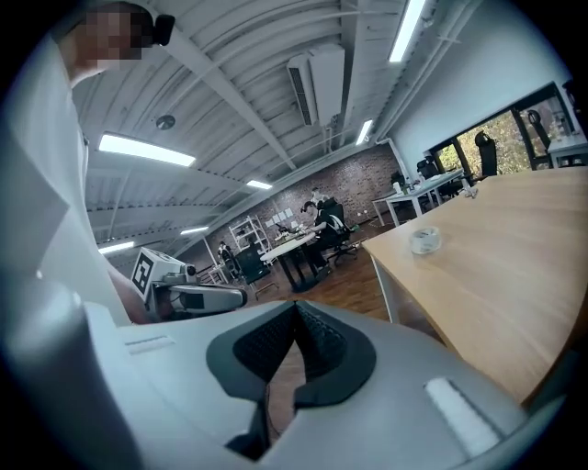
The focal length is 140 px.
[request] the surface at [357, 266] further than 3.2m from cam
Reply YES or NO.
[reply] NO
[request] Now determine: the surface at [271, 237] or the surface at [291, 279], which is farther from the camera? Use a full sentence.
[reply] Between the surface at [271, 237] and the surface at [291, 279], the one lying at greater depth is the surface at [271, 237].
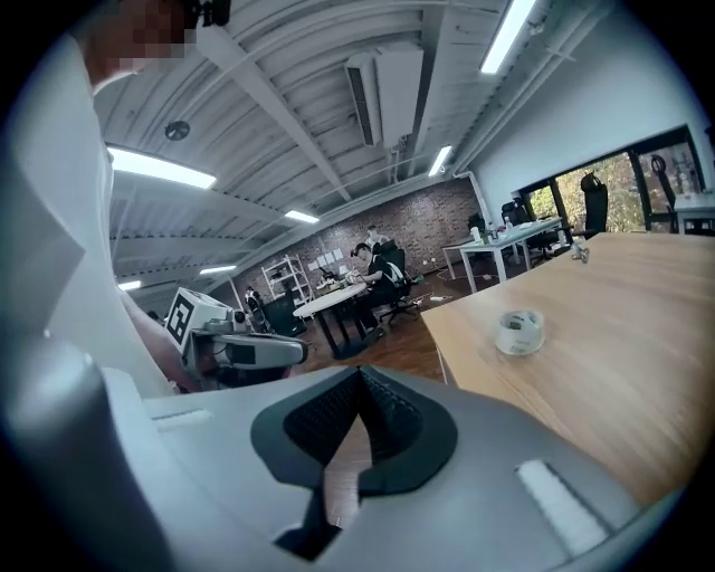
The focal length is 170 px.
[request] the surface at [232, 235] further than 6m from cam
Reply YES or NO.
[reply] NO
[request] Now determine: the surface at [484, 194] or the surface at [276, 240], which is farther from the camera? Use a full sentence.
[reply] Between the surface at [484, 194] and the surface at [276, 240], the one lying at greater depth is the surface at [276, 240].
